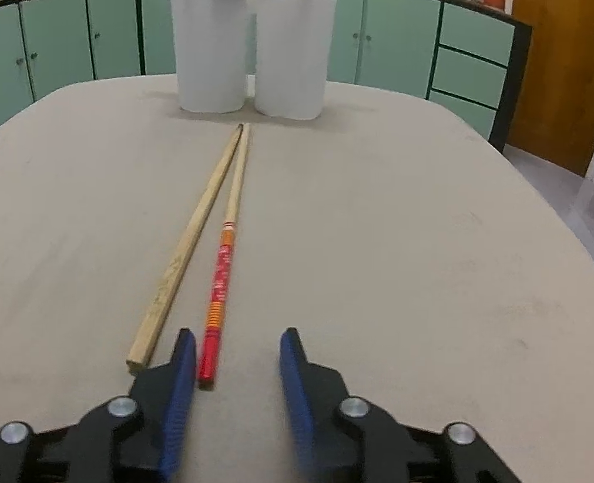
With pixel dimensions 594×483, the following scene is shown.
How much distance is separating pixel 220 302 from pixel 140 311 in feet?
0.111

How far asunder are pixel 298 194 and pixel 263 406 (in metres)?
0.138

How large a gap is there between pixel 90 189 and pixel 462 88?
70.66 inches

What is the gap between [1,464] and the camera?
4.4 cm

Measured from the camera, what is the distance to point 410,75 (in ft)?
5.202

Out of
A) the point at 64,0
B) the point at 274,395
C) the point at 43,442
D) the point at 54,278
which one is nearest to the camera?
the point at 43,442

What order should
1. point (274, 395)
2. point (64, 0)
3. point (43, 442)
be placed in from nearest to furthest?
point (43, 442) < point (274, 395) < point (64, 0)

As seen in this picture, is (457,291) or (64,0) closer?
(457,291)

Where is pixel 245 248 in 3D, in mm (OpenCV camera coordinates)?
(-25, 4, 175)

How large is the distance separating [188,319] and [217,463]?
0.061m

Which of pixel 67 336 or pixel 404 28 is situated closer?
pixel 67 336

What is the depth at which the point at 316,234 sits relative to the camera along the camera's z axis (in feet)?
0.624

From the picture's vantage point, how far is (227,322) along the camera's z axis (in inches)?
5.47

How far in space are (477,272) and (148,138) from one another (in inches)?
10.21

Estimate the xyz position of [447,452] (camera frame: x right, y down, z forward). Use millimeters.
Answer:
(36, 47, 67)

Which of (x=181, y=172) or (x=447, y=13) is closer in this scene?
(x=181, y=172)

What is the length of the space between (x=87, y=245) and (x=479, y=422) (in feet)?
0.646

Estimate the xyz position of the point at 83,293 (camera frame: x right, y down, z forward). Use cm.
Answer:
(-9.4, 2.3, 13.8)

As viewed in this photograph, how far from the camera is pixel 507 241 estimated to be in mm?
211

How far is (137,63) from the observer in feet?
6.097

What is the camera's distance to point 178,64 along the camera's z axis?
30.2 centimetres

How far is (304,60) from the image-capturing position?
0.295 meters

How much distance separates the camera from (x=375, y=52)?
1.567 m
